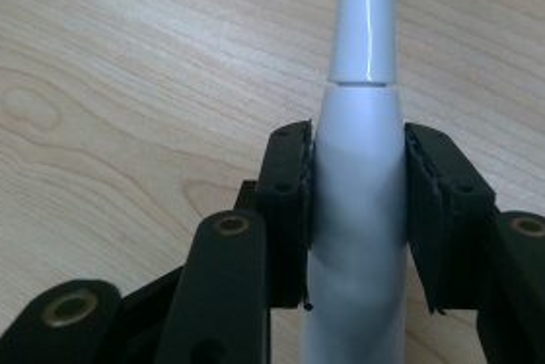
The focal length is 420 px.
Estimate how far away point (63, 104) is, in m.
0.153
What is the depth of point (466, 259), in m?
0.075
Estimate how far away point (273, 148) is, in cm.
9.1
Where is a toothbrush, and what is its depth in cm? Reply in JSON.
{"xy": [353, 320], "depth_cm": 9.1}
